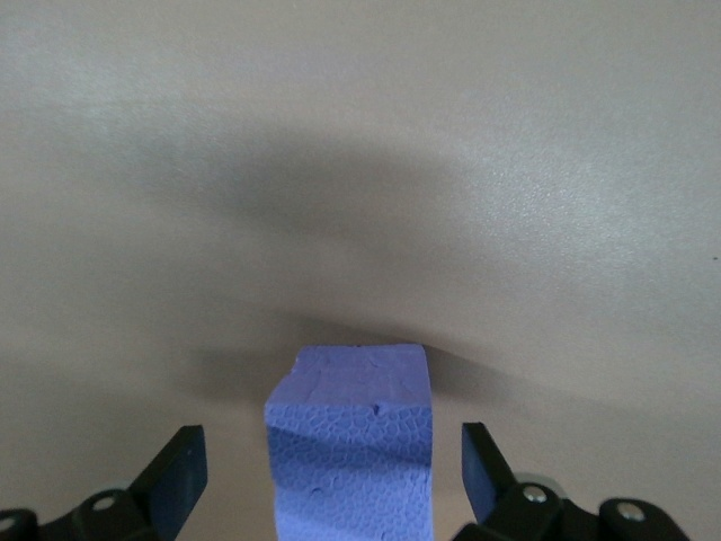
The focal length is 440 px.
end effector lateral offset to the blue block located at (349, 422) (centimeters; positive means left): -0.6
